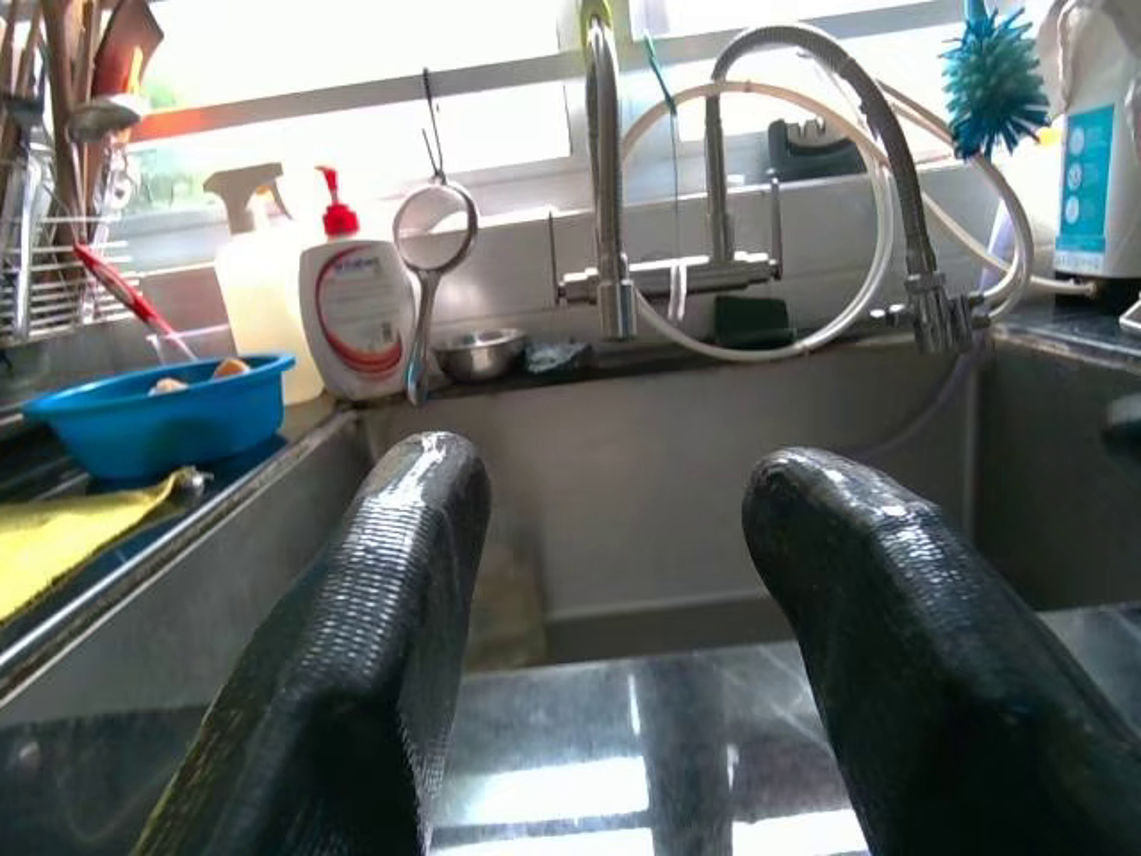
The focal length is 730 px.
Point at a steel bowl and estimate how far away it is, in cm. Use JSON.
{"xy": [473, 357], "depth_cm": 58.4}
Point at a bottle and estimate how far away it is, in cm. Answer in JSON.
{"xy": [255, 266], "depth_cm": 59.4}
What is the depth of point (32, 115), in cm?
52.0
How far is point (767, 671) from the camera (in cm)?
19.2
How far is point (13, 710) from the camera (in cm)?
24.0
